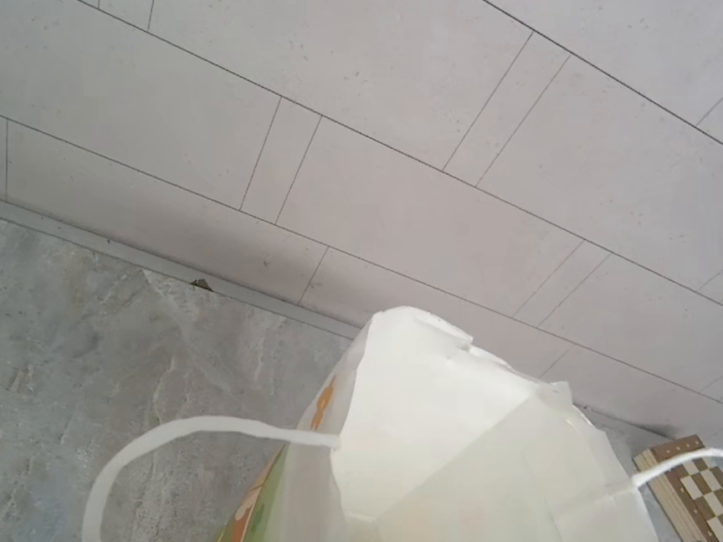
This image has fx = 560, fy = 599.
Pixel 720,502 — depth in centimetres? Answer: about 69.3cm
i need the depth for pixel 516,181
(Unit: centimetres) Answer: about 54.7cm
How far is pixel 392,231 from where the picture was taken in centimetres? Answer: about 58.5cm
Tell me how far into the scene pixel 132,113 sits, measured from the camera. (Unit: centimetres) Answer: about 49.9cm
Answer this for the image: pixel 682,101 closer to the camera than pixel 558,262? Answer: yes
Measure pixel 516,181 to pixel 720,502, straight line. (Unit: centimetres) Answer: about 49.1cm
